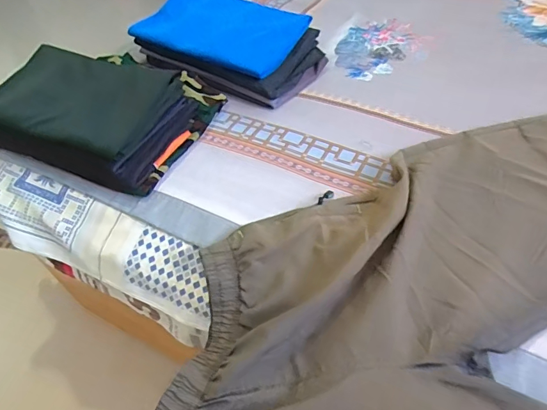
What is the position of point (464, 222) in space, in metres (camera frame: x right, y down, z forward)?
(0.233, 0.022, 0.500)

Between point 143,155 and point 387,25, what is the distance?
0.58 meters

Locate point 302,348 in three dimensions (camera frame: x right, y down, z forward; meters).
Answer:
(0.032, 0.154, 0.443)

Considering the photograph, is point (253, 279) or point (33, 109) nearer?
point (253, 279)

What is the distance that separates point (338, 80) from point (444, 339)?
1.544 feet

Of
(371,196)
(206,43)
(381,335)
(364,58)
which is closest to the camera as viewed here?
(381,335)

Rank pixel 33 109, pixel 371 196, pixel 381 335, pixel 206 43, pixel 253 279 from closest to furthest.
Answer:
pixel 381 335 → pixel 253 279 → pixel 371 196 → pixel 33 109 → pixel 206 43

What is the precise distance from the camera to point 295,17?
0.72 meters

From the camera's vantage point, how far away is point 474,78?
736 millimetres

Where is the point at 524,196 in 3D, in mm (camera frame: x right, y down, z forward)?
(323, -12, 527)

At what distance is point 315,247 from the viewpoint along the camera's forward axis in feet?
1.61

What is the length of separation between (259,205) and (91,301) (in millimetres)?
529

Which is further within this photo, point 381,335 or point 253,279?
point 253,279

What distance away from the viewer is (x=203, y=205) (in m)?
0.56

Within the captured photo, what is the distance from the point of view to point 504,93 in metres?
0.72

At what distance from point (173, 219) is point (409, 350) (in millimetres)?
327

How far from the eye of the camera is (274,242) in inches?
18.90

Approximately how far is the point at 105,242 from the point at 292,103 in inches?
14.15

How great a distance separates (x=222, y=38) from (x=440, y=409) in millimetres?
622

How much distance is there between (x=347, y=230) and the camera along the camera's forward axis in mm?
488

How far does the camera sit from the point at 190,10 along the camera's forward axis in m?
0.76

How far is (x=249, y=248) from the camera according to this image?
1.577 feet

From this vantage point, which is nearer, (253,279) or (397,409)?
(397,409)
